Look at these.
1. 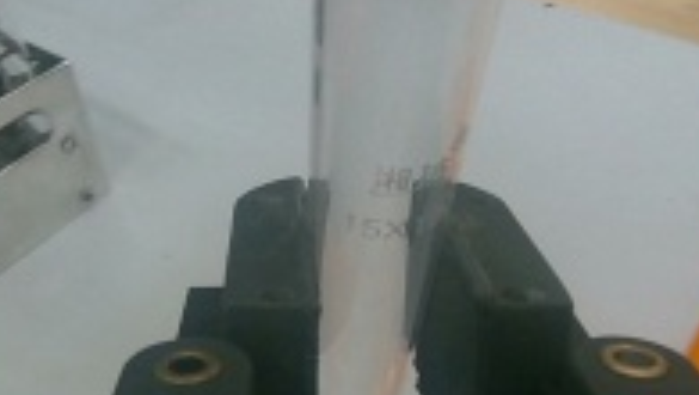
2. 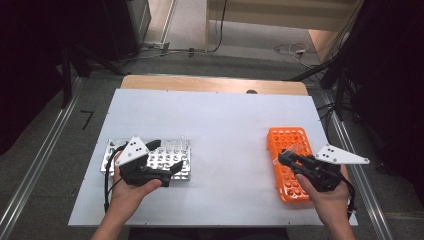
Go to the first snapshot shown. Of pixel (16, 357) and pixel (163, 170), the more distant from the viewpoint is pixel (163, 170).
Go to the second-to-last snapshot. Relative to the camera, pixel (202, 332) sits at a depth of 9 centimetres.
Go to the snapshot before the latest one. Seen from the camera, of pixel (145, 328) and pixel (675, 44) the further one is pixel (675, 44).
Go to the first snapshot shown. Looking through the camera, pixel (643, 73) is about 43 centimetres away.
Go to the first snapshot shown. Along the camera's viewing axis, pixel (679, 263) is 32 centimetres out.
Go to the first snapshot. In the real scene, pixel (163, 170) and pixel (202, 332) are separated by 31 centimetres, point to point.
